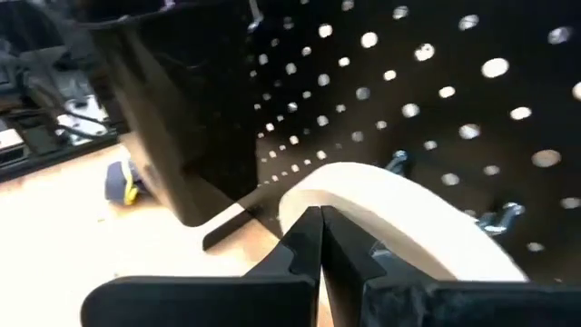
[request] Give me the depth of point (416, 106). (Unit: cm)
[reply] Around 12.7 centimeters
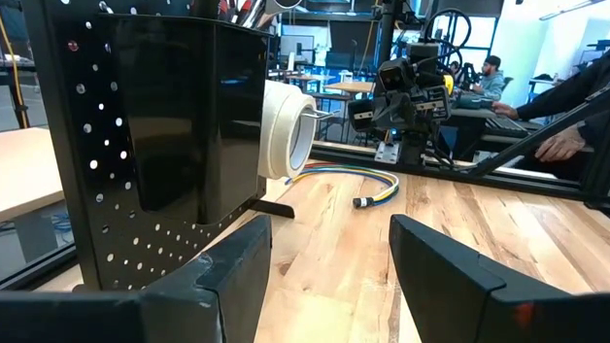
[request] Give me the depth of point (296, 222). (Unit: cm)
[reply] Around 49.2 centimeters
